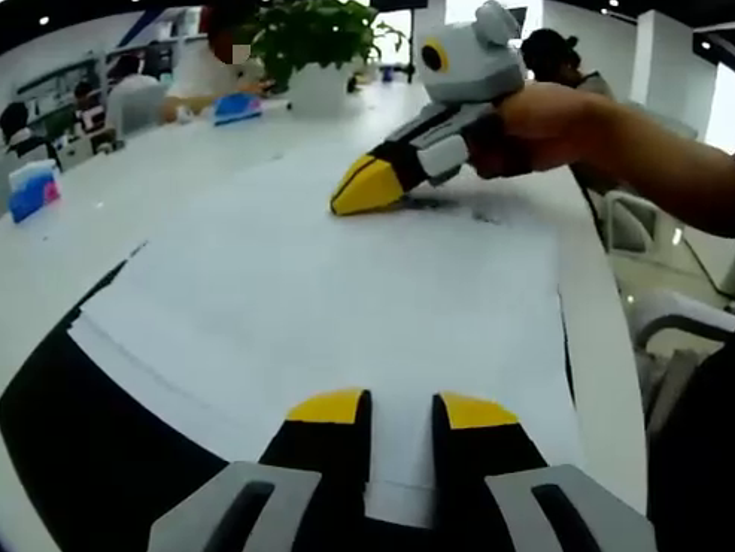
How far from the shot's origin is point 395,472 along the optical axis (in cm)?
9.9

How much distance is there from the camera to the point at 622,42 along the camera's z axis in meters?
2.655

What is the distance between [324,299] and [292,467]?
11.1 centimetres

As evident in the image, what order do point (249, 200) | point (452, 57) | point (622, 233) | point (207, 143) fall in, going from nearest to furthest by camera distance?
point (452, 57), point (249, 200), point (207, 143), point (622, 233)

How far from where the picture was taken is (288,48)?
1.738ft

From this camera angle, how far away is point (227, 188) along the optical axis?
30.3 centimetres

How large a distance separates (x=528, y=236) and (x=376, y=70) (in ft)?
5.869

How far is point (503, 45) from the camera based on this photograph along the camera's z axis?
166 millimetres

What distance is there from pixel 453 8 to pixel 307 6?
5033mm

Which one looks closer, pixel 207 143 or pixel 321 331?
pixel 321 331

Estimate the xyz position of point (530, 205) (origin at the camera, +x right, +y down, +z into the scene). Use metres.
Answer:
(0.158, -0.069, 0.274)

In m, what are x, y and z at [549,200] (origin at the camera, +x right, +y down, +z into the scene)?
(0.192, -0.079, 0.288)

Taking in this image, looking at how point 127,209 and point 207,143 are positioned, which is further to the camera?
point 207,143

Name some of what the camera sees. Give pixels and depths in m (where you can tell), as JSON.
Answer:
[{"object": "potted plant", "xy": [319, 38], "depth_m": 0.517}, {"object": "blue tissue box", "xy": [35, 188]}, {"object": "black cover", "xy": [82, 449]}, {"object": "bound document", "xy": [337, 300], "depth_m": 0.172}]

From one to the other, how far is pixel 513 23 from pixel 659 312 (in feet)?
1.230

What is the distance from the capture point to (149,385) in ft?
0.402

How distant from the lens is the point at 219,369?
0.135m

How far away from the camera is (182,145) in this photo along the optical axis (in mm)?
530
